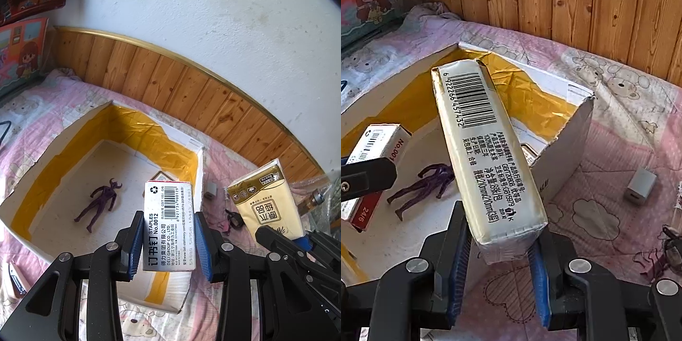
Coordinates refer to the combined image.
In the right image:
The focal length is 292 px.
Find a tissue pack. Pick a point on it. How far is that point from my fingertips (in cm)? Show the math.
Where the fingertips would meet: at (499, 215), depth: about 12.9 cm
Tissue pack: at (486, 145), depth: about 9.9 cm
Ahead = object depth - fingertip depth = 9.9 - 12.9 = -3.0 cm
Right of the fingertips: about -0.5 cm
Down from the fingertips: about -3.3 cm
Straight-line distance = sqrt(ahead^2 + right^2 + down^2) = sqrt((-3.0)^2 + (-0.5)^2 + (-3.3)^2) = 4.5 cm
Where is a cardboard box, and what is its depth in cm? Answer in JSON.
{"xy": [564, 155], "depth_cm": 29.9}
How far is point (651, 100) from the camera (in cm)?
47.4
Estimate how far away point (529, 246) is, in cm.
10.0
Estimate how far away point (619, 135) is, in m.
0.42
